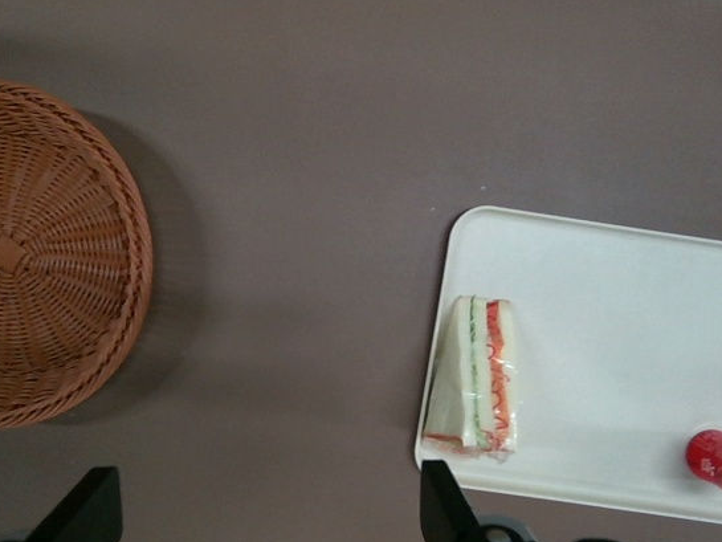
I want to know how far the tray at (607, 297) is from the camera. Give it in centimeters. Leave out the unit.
48.4
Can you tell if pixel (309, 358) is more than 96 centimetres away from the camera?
no
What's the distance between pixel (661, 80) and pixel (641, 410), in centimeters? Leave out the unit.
30.6
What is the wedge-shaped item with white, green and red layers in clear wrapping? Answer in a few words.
A wrapped sandwich
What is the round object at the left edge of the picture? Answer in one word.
Basket
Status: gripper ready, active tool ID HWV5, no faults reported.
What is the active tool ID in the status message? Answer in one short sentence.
The active tool ID is HWV5.
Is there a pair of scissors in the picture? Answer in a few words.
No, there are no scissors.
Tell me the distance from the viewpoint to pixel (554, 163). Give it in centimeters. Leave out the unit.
48.2
